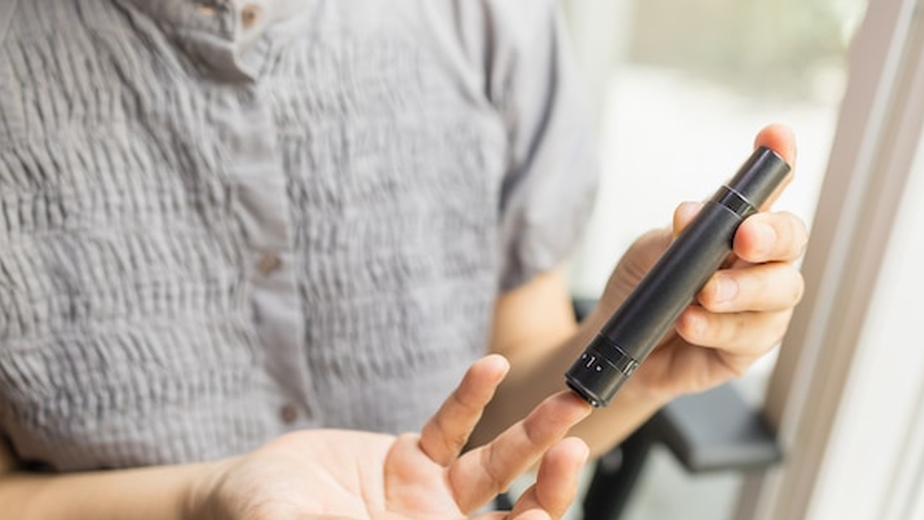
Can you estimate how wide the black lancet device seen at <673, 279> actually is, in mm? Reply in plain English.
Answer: The span of the black lancet device seen at <673, 279> from edge to edge is 17 millimeters.
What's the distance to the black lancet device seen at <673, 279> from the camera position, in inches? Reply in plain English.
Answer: From where the picture was taken, the black lancet device seen at <673, 279> is about 19.2 inches away.
